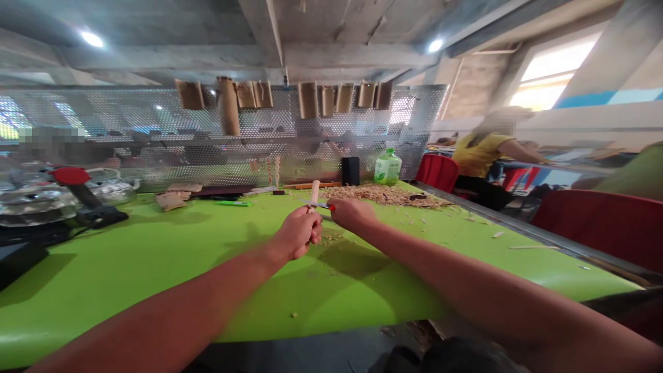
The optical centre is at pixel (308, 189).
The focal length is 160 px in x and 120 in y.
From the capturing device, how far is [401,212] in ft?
1.641

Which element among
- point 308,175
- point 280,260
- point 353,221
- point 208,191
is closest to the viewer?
point 280,260

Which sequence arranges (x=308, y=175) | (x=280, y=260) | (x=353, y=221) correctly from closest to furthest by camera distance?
(x=280, y=260) < (x=353, y=221) < (x=308, y=175)

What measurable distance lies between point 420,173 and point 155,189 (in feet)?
7.019

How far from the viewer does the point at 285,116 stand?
167.41 inches

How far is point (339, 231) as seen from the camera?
40.9cm

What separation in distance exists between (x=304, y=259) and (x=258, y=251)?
120 mm

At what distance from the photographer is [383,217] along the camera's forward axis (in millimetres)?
474

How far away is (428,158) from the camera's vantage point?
1.567 m

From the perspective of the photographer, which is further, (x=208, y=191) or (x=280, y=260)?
(x=208, y=191)

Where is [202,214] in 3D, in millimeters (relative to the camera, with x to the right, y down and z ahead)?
(-338, 105, 526)

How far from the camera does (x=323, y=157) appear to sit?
146.1cm

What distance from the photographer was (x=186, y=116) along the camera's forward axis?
6.454 m

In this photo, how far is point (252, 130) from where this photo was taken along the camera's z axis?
713.8 cm

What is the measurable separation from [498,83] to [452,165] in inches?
218.84

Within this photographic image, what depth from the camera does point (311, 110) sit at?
23.78 inches

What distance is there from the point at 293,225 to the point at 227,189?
58.6 cm

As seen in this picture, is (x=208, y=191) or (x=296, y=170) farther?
(x=296, y=170)

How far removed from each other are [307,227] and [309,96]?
60.0 centimetres

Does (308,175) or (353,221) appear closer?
(353,221)

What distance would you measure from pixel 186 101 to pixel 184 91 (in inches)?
1.45

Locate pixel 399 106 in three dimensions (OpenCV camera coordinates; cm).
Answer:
(37.1, -44.2, 66.1)

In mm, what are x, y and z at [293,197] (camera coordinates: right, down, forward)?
(-58, 45, 648)
